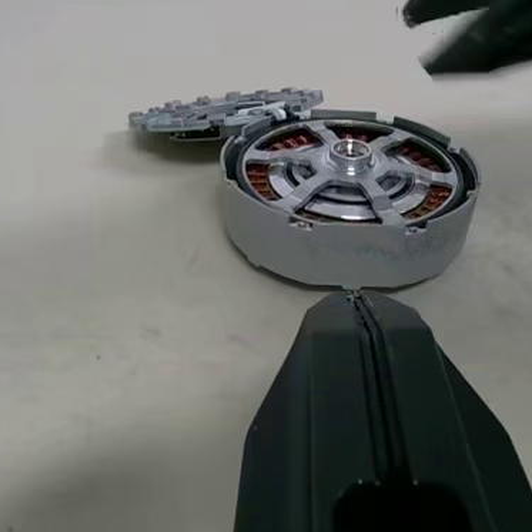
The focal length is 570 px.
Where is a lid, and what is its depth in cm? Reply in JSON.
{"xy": [224, 114], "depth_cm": 23.4}
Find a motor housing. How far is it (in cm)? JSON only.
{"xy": [344, 247], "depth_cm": 17.5}
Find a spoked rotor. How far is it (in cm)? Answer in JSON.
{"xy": [347, 171], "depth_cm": 19.6}
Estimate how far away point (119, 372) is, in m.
0.15
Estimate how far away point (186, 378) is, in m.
0.15
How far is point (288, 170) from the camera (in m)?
0.20
